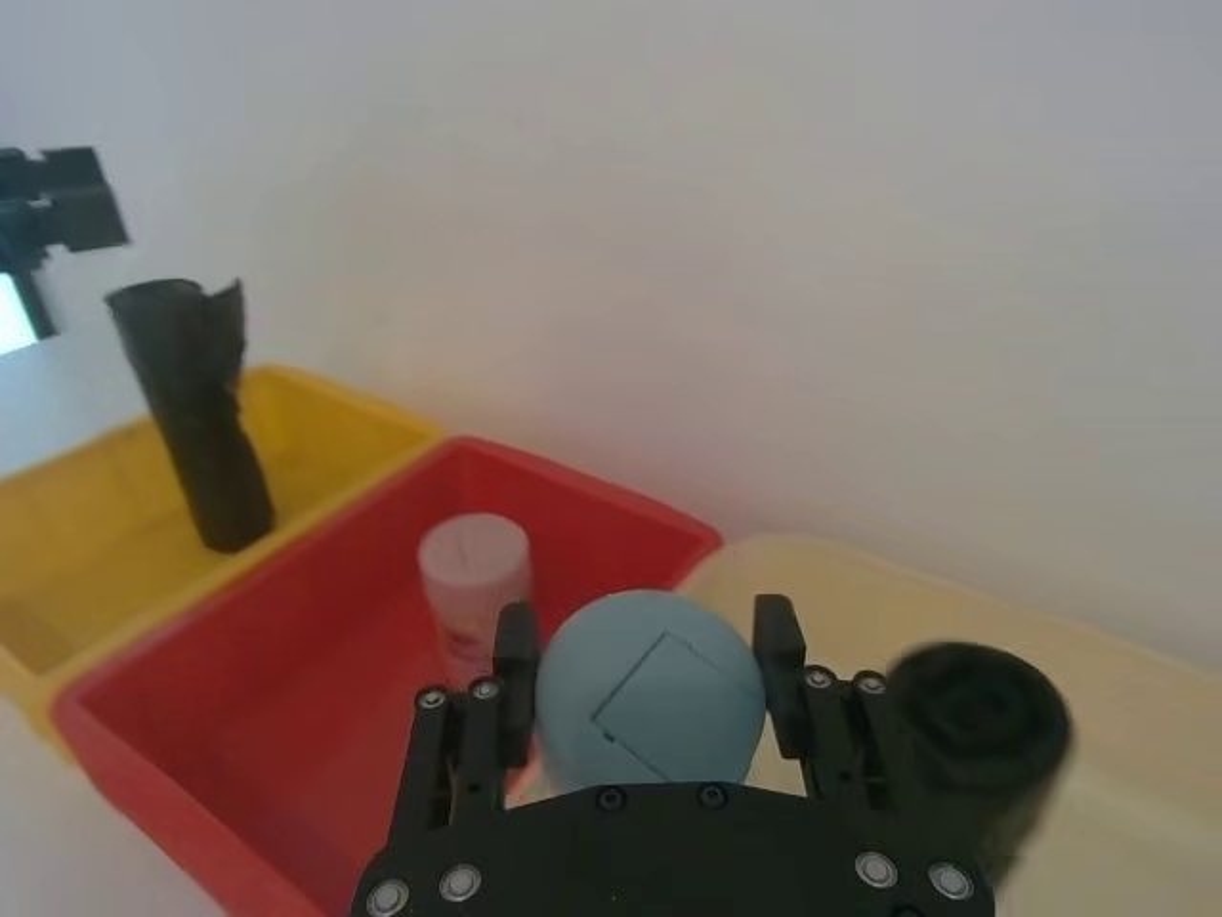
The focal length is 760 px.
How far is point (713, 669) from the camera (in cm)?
15.5
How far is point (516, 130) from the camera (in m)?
0.410
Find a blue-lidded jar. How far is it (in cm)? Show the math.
Location: (646, 692)
Edge pixels: (535, 695), (762, 682)
Size in pixels = sqrt((762 - 535)^2 + (695 - 682)^2) = 227 px
Real size ≈ 4.7 cm
Depth = focal length * real size / size in pixels = 760 * 4.7 / 227 = 15.7 cm
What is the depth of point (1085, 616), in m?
0.359
